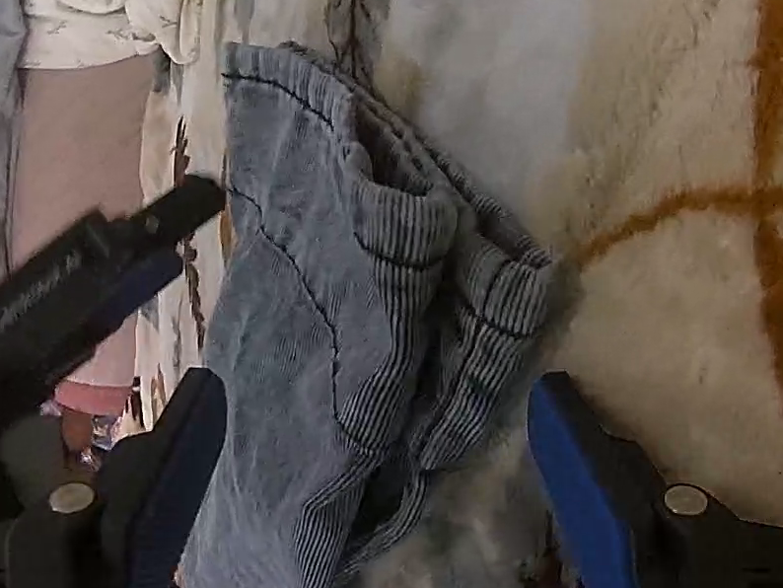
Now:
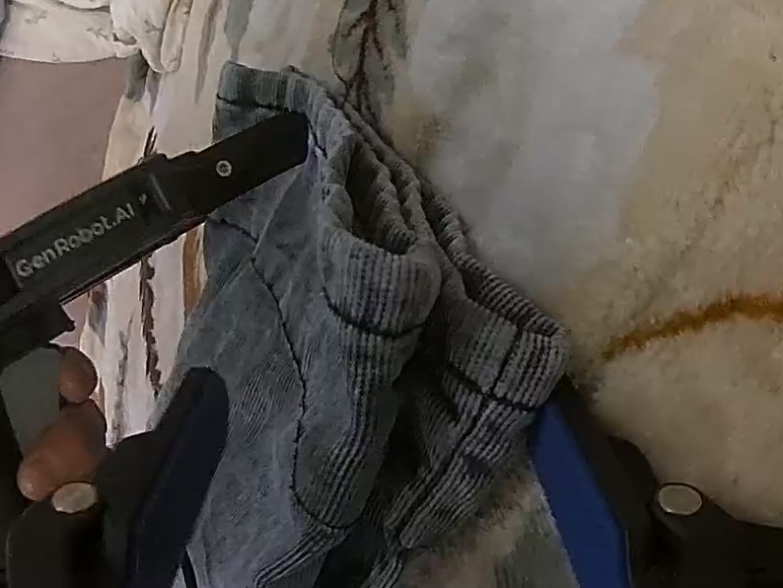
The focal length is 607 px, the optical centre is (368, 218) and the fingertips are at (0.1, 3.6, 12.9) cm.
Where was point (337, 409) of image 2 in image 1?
[372, 341]
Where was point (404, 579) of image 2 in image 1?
[432, 504]
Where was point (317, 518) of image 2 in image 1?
[359, 442]
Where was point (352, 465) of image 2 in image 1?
[392, 387]
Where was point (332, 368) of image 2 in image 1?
[361, 308]
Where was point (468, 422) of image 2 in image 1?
[469, 344]
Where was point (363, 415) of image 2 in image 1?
[401, 340]
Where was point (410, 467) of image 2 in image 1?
[431, 388]
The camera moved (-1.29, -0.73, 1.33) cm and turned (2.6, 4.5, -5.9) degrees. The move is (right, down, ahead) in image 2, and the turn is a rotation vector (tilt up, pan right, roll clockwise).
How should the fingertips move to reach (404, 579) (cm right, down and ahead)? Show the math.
In image 1: (432, 504)
Lens distortion: large, but it mostly cancels out here
With the camera's turn undone = (432, 504) rotated by (-2.6, -4.5, 5.9) degrees = (353, 540)
Shift in x = 353 − 404 = -51 px
Pixels from centre = 353 − 368 = -15 px
Depth = (focal length × move right − pixels from centre × move ahead) / shift = (607 × (-1.29) − (-15) × 1.33) / (-51) = (-783.03 − (-19.95)) / (-51) = -763.08 / (-51) = 15.0 cm
Right of the camera ≈ 1.0 cm
Down from the camera ≈ 10.2 cm
Offset = (right, down, depth) − fingertips = (1.0, 10.2, 15.0) − (0.1, 3.6, 12.9) = (0.9, 6.6, 2.1) cm
Between the fingers? no
